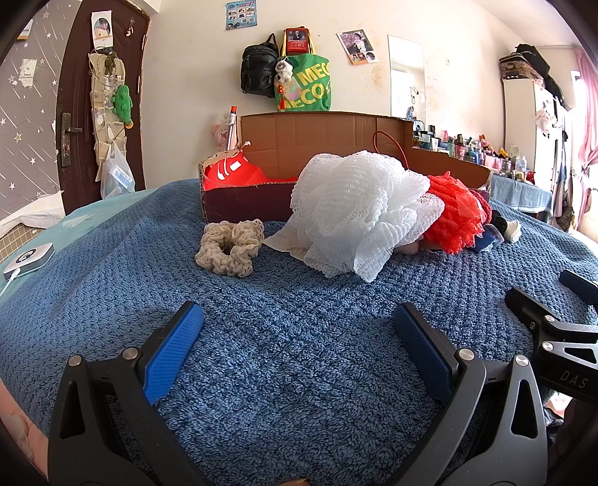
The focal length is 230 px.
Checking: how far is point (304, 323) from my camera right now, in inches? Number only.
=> 4.1
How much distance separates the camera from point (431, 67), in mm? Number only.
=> 1160
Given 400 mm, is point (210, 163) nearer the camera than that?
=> yes
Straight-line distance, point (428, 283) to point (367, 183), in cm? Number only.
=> 7.5
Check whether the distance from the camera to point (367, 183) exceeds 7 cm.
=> yes
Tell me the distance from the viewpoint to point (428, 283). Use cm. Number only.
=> 12.8
